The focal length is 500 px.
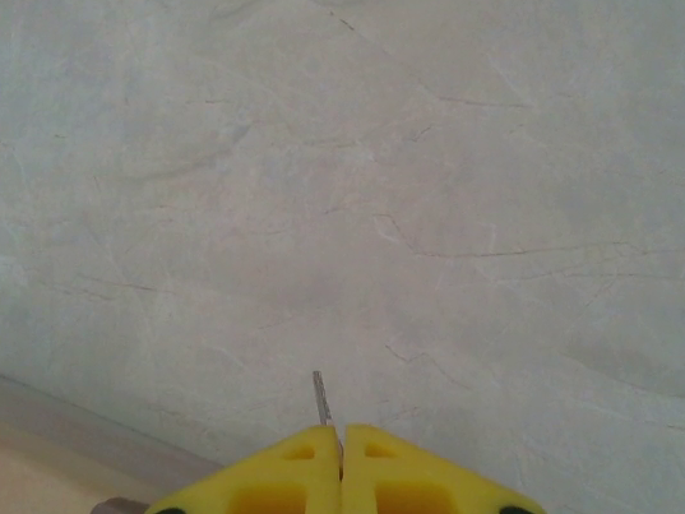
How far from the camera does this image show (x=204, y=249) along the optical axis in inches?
7.99

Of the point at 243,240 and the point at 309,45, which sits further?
the point at 309,45

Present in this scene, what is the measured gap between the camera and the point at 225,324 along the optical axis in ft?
0.62

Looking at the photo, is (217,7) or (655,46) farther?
(217,7)

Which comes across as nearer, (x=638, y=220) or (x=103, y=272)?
(x=638, y=220)

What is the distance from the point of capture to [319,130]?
0.21 metres

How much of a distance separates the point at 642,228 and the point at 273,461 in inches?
6.26

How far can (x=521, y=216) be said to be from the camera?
0.19m

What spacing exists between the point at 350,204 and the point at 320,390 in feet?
0.24

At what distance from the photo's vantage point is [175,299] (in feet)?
0.65

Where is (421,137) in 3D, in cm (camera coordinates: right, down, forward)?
(3.2, -4.8, 20.4)

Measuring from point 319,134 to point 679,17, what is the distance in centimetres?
15.2

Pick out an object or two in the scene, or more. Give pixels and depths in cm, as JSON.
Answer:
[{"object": "key", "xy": [320, 399], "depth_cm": 17.3}]

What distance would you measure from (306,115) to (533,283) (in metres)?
0.12

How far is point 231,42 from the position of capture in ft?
0.78

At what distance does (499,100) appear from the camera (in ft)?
0.67

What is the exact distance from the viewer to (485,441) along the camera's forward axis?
0.531ft

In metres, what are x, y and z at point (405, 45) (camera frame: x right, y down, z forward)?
(0.027, -0.093, 0.221)
